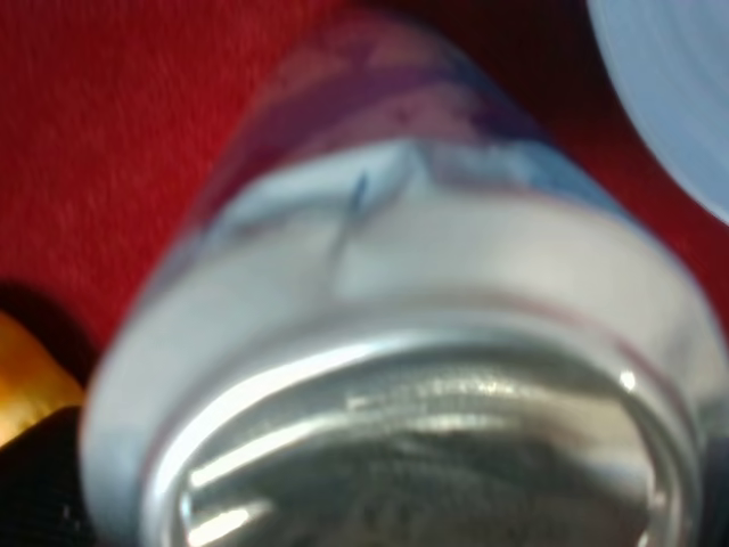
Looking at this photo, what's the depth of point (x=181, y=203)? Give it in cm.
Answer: 23.0
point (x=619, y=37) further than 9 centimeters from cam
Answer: Yes
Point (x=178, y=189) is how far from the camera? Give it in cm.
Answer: 22.8
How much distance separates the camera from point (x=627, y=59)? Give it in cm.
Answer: 19.3
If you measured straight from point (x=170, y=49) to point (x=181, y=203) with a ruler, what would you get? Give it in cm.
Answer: 4.9
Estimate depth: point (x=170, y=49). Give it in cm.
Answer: 21.0
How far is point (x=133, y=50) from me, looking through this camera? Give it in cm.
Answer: 21.0
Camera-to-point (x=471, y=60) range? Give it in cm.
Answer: 21.2
